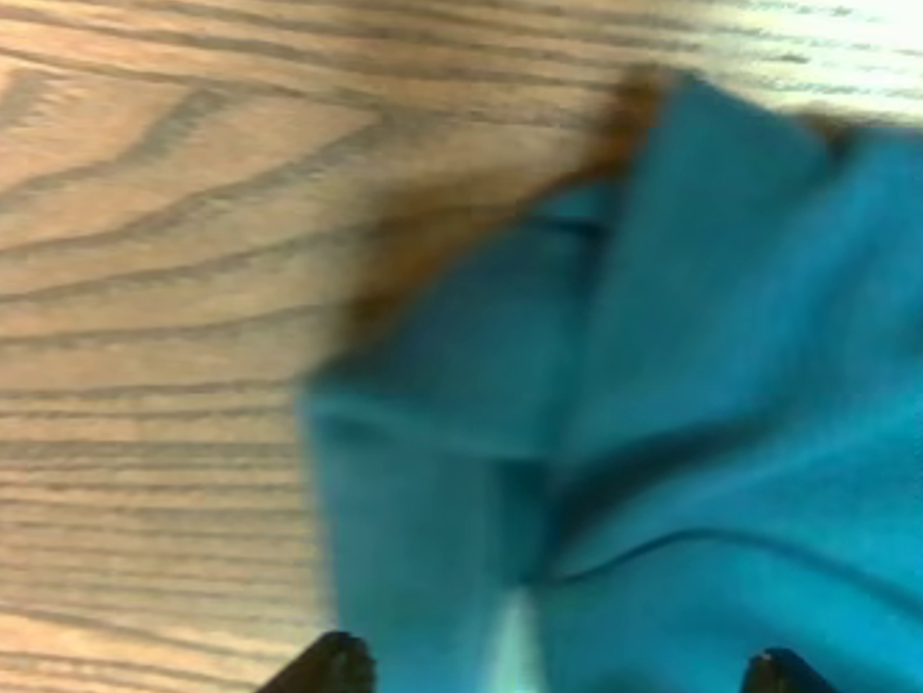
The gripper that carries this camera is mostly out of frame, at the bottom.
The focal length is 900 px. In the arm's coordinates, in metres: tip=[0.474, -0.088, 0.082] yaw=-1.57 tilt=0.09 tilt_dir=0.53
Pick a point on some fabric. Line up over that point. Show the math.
Fabric: pixel (888, 403)
Spot straight below the gripper: (579, 387)
Gap right in the image ≈ 0.056 m
Gap up in the image ≈ 0.000 m
Image right, in the arm's axes = (cos(yaw), sin(yaw)) = (cos(-1.57), sin(-1.57)) = (0.001, -1.000)
Image up, in the arm's axes = (-sin(yaw), cos(yaw)) = (1.000, 0.001)
Move = gap right × image right + gap up × image up = 0.056 × (0.001, -1.000) + 0.000 × (1.000, 0.001) = (0.000, -0.056) m
Goal = tip + move = (0.474, -0.088) + (0.000, -0.056) = (0.474, -0.144) m
Distance to move = √(0.000² + (-0.056)²) = 0.056 m
Lined up already (within 0.02 m)? 0.056 ≥ 0.02, so no
